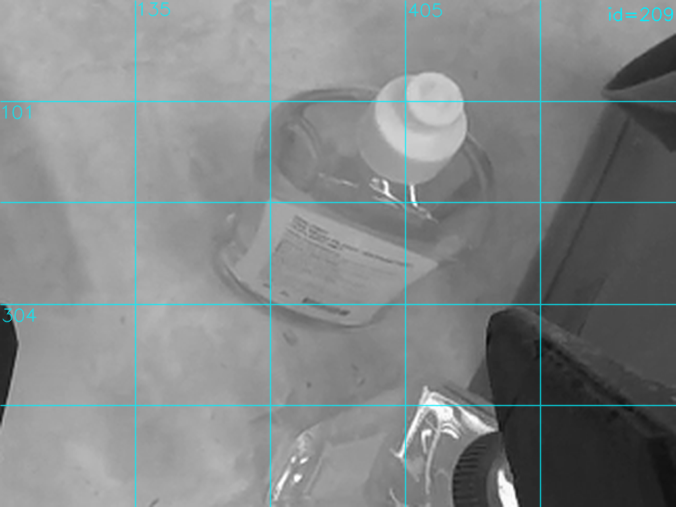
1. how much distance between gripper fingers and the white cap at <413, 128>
about 11.7 cm
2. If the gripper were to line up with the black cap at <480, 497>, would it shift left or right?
right
